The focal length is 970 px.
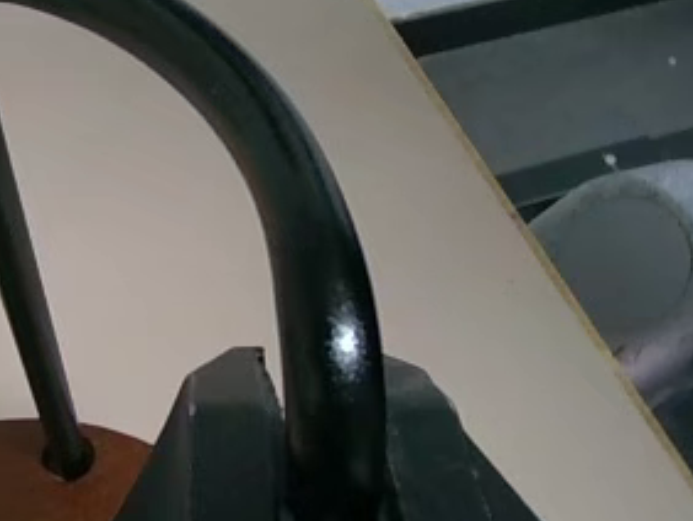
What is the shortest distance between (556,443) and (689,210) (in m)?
0.191

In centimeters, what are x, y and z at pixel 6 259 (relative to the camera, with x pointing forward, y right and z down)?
(13.2, -4.8, 0.0)

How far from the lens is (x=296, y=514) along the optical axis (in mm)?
73

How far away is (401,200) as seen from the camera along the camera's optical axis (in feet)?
0.873

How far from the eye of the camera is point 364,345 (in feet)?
0.240

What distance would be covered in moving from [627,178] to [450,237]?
6.98 inches

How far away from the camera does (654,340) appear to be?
1.296 feet

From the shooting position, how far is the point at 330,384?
0.072m

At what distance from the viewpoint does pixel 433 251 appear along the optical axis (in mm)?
259

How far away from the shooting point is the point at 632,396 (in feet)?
0.811

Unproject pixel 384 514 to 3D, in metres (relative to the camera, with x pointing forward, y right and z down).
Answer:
(0.072, 0.003, 0.019)

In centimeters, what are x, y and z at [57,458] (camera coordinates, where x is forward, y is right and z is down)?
(18.4, -5.7, 3.9)

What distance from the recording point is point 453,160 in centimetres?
27.6

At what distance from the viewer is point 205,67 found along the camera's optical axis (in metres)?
0.077
